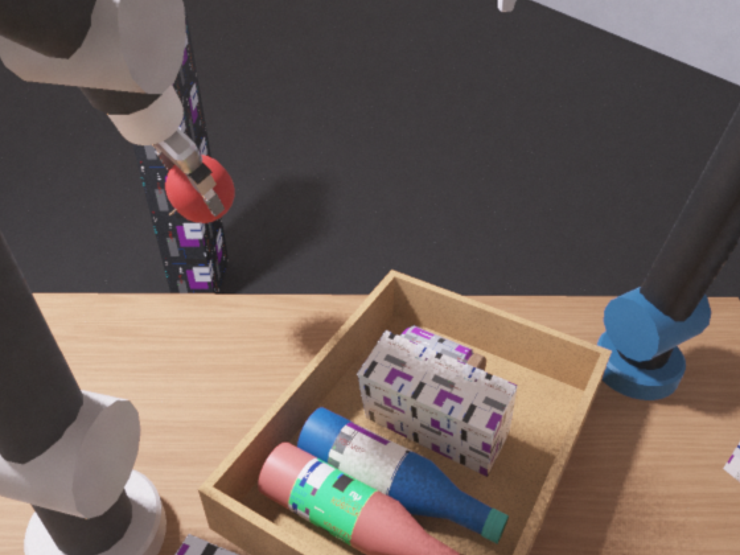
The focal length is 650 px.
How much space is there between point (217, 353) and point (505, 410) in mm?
405

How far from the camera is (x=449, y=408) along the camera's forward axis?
68.1 cm

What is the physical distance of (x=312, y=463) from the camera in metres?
0.678

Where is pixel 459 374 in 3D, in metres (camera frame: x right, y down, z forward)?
(0.097, 0.106, 0.707)

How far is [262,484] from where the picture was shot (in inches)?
26.66

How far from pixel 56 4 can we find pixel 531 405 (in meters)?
0.660

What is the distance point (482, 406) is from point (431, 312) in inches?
9.21

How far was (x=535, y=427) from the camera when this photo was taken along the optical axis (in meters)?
0.788

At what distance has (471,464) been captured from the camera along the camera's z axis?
0.733 m

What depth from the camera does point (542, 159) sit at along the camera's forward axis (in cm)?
280.5

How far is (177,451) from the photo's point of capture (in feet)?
2.485

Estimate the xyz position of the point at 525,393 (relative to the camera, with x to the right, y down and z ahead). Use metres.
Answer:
(0.197, 0.147, 0.829)

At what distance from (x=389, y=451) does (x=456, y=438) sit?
0.249 ft

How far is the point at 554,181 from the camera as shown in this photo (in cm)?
266.6

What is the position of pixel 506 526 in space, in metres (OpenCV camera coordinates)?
(0.144, 0.264, 0.689)

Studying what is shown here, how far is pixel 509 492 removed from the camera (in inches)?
28.35
